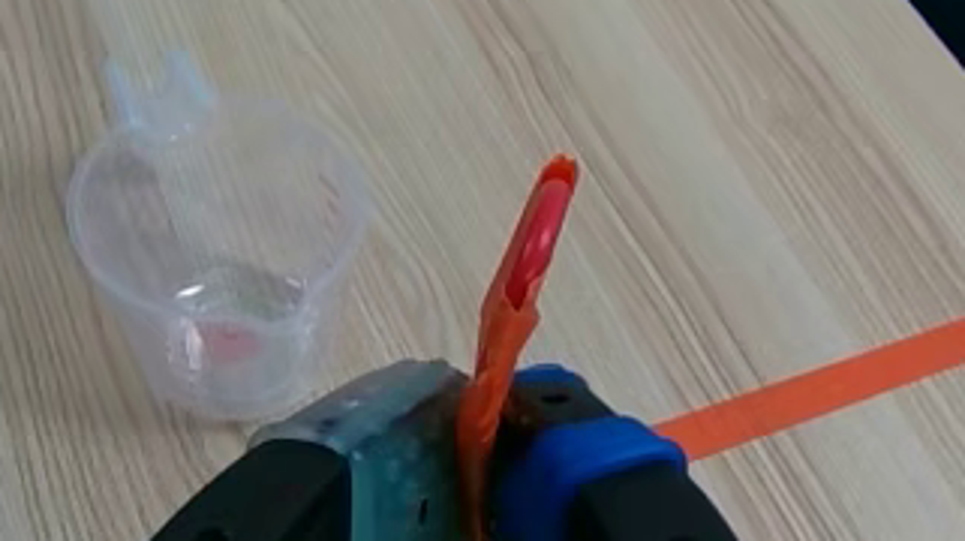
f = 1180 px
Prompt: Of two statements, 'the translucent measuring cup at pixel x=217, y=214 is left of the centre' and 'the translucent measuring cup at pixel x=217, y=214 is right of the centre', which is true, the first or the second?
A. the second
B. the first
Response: B. the first

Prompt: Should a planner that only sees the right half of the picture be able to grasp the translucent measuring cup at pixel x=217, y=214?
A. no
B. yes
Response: A. no

